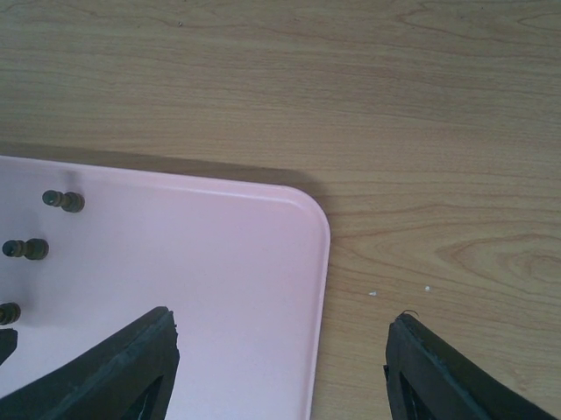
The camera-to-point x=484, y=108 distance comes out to 23.7 centimeters.
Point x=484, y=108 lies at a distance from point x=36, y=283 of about 34.7 centimeters.
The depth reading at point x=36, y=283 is 25.1 centimeters.
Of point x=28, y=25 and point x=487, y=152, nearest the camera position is point x=487, y=152.
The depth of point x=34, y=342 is 24.5 centimeters.
